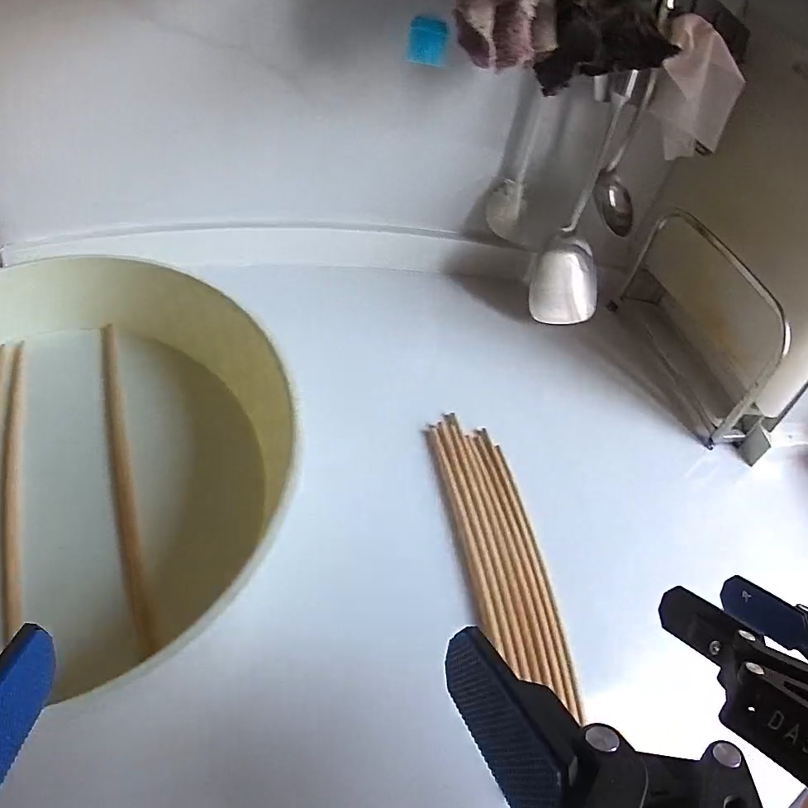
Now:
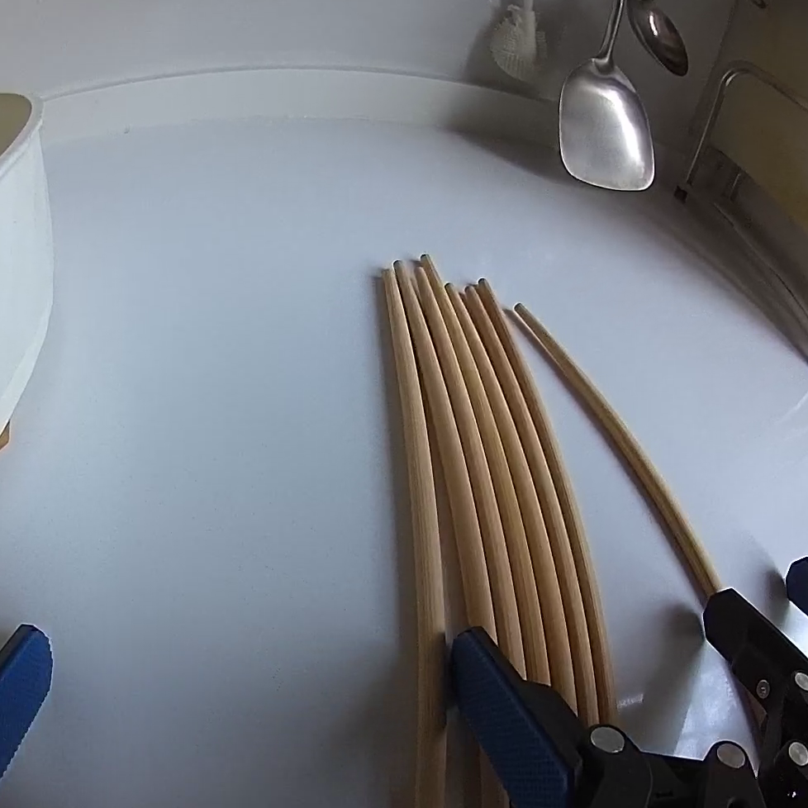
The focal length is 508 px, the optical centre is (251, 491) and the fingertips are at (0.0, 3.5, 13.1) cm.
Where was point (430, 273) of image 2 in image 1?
[456, 428]
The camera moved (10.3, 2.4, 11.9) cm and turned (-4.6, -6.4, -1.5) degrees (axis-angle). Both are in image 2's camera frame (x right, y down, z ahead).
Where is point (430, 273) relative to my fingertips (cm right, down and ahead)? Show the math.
In image 1: (456, 428)
Lens distortion: too large to triangulate
Depth ≈ 18.3 cm
Right of the camera ≈ 7.2 cm
Down from the camera ≈ -8.8 cm
Offset = (right, down, depth) - fingertips = (7.2, -8.8, 18.3) - (0.0, 3.5, 13.1) = (7.2, -12.3, 5.2) cm
Between the fingers? no
